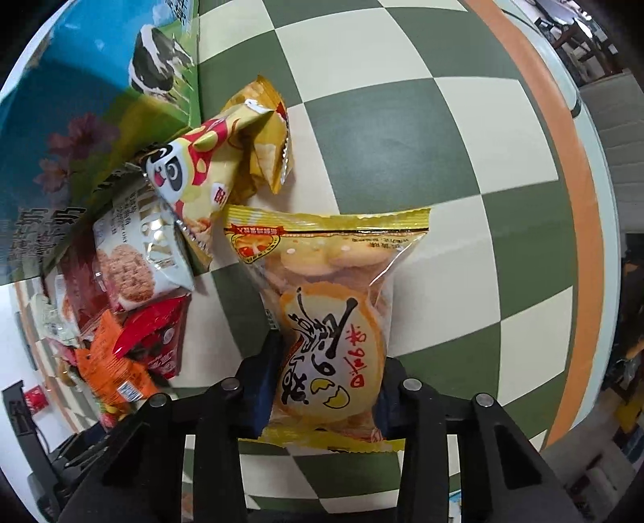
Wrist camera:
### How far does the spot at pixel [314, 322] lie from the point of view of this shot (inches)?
roughly 3.3 inches

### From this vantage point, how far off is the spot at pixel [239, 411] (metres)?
roughly 0.066 metres

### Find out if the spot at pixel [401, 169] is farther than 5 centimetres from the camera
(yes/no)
yes

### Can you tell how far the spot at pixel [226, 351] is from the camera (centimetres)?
roughly 15.7 centimetres

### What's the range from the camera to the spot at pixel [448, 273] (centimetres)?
roughly 13.4 centimetres

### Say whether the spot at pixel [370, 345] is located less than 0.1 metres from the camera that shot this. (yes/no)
yes

